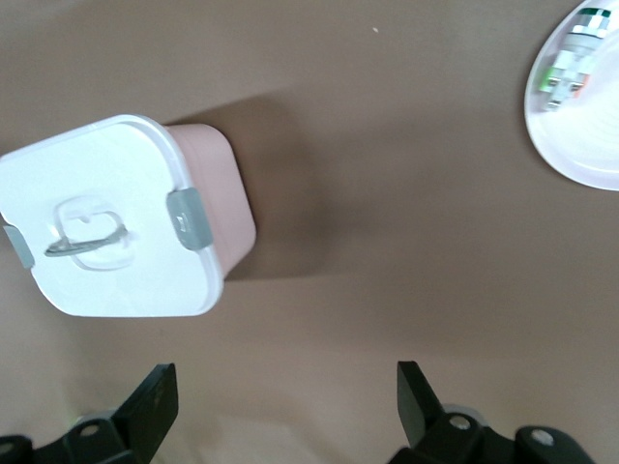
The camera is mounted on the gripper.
Query: Could you check which is nearer to the camera, the point at [444, 37] or the point at [256, 281]?
Result: The point at [444, 37]
Query: Report the depth value at the point at [579, 243].
Result: 15.7 in
Query: The point at [140, 57] vs the point at [276, 379], which is nearer the lens?
Result: The point at [140, 57]
